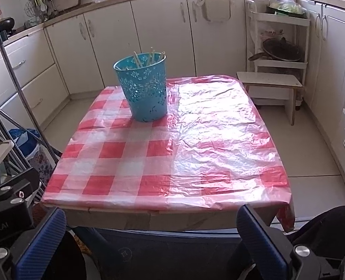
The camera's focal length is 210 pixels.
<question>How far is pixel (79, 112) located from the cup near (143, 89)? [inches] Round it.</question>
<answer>I get 50 inches.</answer>
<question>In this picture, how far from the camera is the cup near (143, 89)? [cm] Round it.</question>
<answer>Around 49 centimetres.</answer>
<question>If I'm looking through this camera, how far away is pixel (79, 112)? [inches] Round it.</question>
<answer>62 inches from the camera.</answer>
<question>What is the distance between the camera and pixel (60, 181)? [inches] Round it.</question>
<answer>Estimated at 16 inches.</answer>
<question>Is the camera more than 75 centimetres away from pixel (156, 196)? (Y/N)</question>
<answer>N</answer>
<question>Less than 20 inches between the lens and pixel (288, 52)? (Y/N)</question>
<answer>N</answer>
